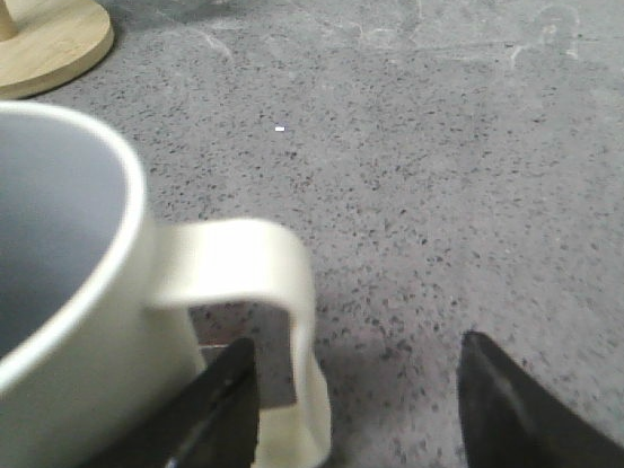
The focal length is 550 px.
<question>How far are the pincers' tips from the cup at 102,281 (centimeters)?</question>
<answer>5.9 cm, roughly.</answer>
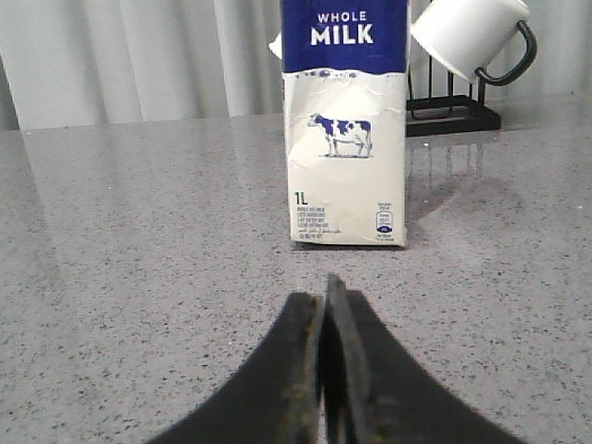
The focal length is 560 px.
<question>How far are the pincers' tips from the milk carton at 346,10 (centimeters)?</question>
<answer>23.7 cm, roughly.</answer>
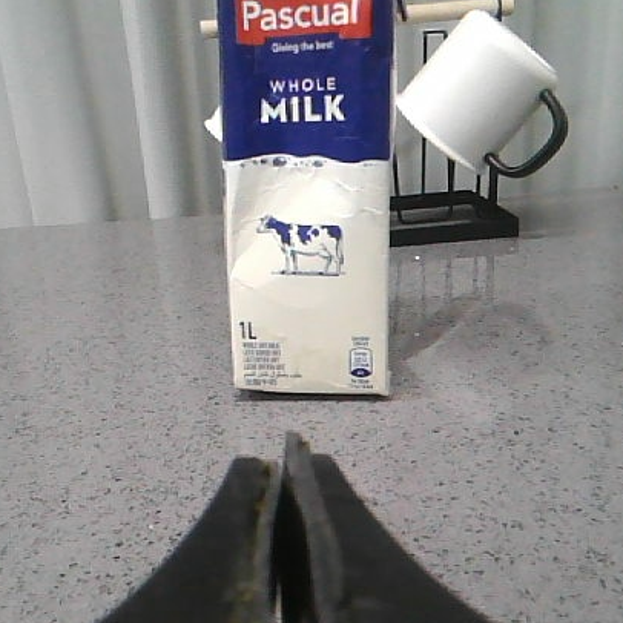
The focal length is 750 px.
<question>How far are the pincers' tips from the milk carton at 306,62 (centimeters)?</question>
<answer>24.0 cm, roughly.</answer>
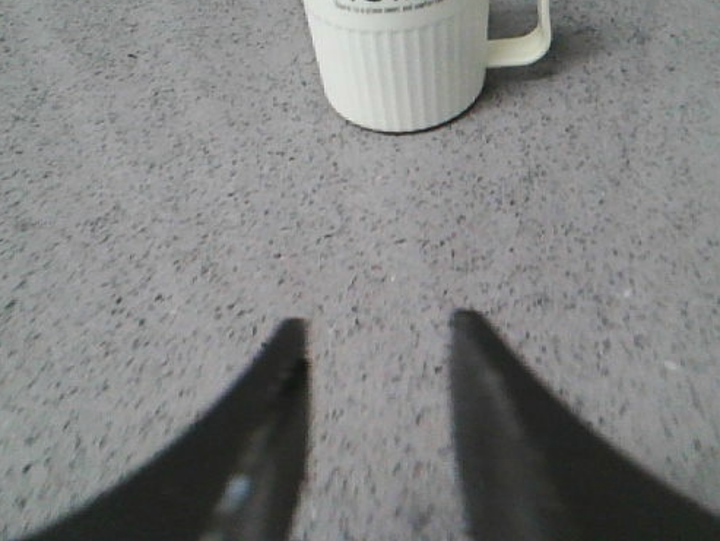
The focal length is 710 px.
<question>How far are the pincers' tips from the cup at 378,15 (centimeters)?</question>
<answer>16.4 cm, roughly.</answer>
